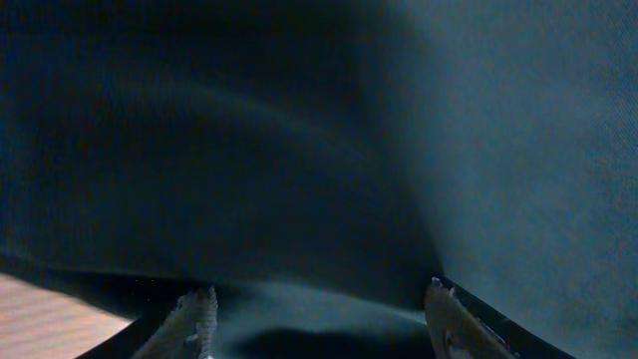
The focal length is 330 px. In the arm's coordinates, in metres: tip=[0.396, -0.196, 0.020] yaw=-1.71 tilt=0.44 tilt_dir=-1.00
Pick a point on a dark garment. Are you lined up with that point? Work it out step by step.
Dark garment: at (302, 154)
Spot straight below the gripper: (308, 280)
Error right in the picture ≈ -0.002 m
Error up in the picture ≈ 0.040 m
Picture right, in the arm's axes = (cos(yaw), sin(yaw)) = (cos(-1.71), sin(-1.71)) = (-0.139, -0.990)
Picture up, in the arm's axes = (-sin(yaw), cos(yaw)) = (0.990, -0.139)
Move = error right * picture right + error up * picture up = -0.002 * (-0.139, -0.990) + 0.040 * (0.990, -0.139) = (0.040, -0.004) m
New position = tip + move = (0.396, -0.196) + (0.040, -0.004) = (0.436, -0.200) m
Length of the move = sqrt(0.040^2 + (-0.004)^2) = 0.040 m
Lined up (within 0.02 m)? 0.040 >= 0.02, so no
